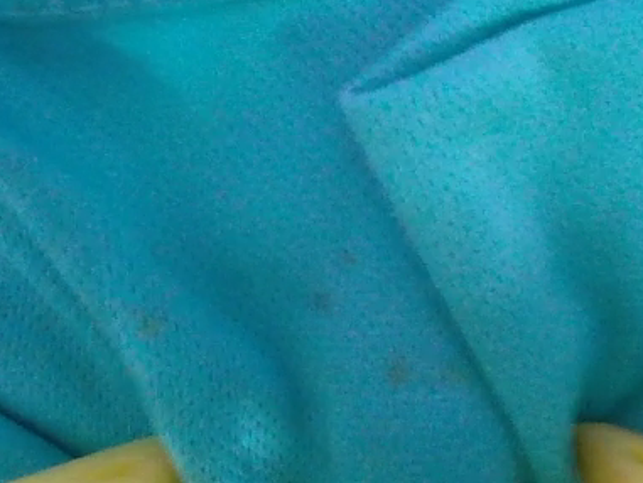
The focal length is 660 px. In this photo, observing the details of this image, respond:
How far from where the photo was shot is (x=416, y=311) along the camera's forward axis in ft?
0.297

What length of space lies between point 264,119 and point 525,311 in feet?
0.149

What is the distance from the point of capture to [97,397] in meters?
0.088

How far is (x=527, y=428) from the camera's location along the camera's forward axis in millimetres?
87

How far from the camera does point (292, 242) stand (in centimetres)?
9.1

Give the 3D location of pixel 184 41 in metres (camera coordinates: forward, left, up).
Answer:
(0.097, 0.020, 0.030)

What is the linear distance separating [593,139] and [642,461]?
0.042m

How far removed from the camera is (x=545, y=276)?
0.089m

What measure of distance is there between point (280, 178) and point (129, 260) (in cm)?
2.3

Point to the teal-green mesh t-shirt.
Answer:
[328, 220]

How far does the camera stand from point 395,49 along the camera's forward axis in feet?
0.289

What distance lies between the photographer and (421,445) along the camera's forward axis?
8.6 centimetres

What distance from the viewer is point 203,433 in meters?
0.082

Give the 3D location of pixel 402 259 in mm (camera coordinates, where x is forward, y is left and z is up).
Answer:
(92, -11, -2)
